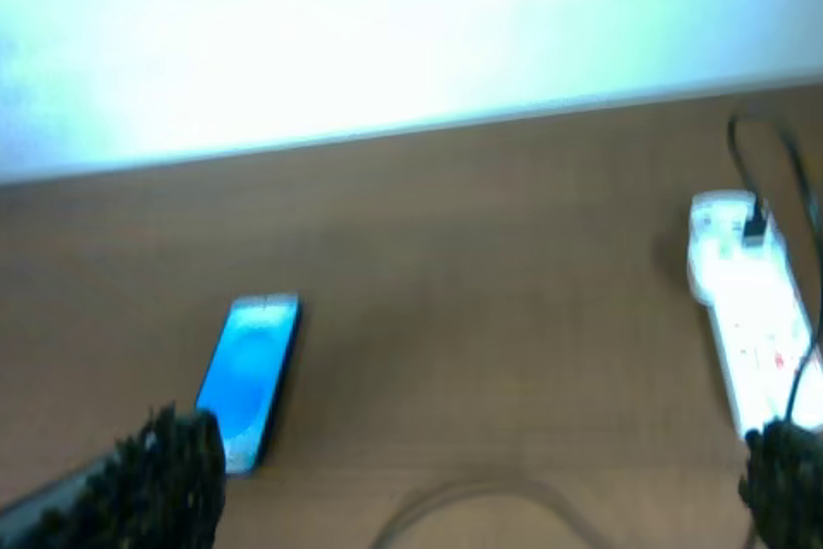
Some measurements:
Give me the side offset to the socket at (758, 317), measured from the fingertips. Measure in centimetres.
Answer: Right: 20.0 cm
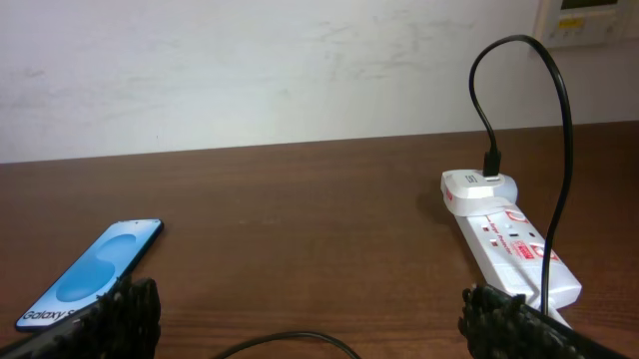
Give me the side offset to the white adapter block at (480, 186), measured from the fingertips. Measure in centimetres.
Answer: Right: 17.2 cm
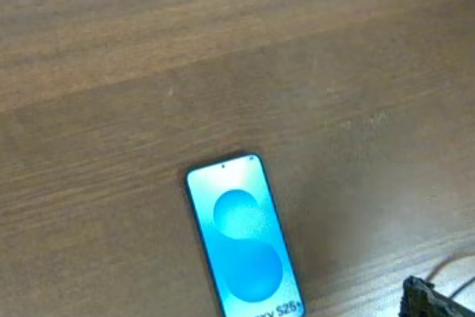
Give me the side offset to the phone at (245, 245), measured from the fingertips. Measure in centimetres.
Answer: Right: 4.7 cm
